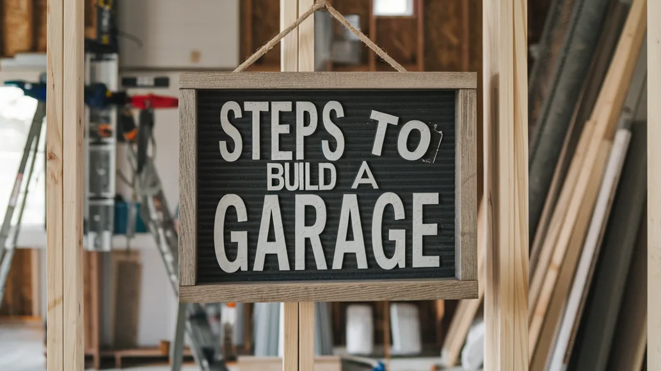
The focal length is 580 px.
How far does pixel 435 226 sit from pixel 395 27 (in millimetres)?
3801

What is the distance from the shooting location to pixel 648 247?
3.72ft

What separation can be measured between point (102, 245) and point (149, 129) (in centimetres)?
123

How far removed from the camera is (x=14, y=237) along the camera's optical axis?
301 cm

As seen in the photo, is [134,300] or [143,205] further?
[134,300]

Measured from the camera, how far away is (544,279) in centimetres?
278

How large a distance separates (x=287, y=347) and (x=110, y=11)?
3678mm

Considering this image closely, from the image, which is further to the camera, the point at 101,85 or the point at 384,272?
the point at 101,85

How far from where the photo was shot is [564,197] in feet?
9.18

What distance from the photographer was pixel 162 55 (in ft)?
13.8

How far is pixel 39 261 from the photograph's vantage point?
4.58m

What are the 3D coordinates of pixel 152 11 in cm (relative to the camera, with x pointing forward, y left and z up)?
(421, 131, 128)

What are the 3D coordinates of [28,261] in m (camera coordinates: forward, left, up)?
(4.60, 2.43, -0.61)

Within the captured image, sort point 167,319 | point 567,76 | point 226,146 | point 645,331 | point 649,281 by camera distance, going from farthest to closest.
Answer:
point 167,319, point 567,76, point 645,331, point 649,281, point 226,146

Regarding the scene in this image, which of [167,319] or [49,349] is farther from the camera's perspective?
[167,319]

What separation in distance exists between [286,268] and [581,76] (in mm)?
2508

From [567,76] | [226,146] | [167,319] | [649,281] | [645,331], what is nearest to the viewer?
[226,146]

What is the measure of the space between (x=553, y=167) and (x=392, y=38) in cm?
197

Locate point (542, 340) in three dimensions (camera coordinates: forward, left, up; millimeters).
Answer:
(2796, -1006, -735)

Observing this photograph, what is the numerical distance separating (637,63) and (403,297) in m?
2.30

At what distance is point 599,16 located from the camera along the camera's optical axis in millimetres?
2956

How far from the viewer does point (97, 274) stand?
4.09 meters

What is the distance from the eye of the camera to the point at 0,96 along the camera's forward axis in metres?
4.39
